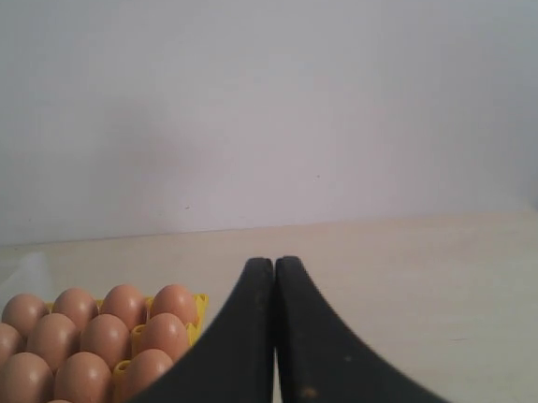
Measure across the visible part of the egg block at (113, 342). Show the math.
Real span ≈ 4.2 cm
Endpoints: (86, 326), (128, 352)
Span in pixels = √((128 - 86)² + (352 - 326)²) = 49 px
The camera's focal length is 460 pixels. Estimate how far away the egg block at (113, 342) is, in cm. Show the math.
Depth = focal length · real span / span in pixels = 460 · 4.2 / 49 = 39.4 cm
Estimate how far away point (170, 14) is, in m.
0.619
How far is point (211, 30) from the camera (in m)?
0.627
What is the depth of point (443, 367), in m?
0.432
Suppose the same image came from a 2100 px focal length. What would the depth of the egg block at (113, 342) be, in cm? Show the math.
Depth = focal length · real span / span in pixels = 2100 · 4.2 / 49 = 180.0 cm
